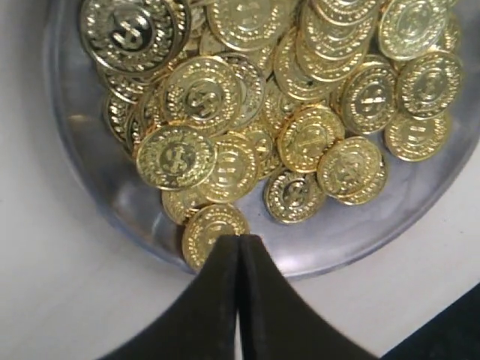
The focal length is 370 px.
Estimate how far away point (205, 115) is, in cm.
15.5
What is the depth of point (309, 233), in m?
0.203
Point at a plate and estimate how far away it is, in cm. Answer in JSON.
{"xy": [352, 235], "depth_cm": 20.5}
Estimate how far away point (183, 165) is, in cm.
16.1
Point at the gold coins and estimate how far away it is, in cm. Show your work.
Position in the image: (311, 136)
Edge pixels: (285, 166), (331, 110)
Apparent span = √((331 - 285)² + (166 - 110)²) = 72 px
Physical span ≈ 3.4 cm
Distance = focal length × physical span / apparent span = 370 × 3.4 / 72 = 17.5 cm
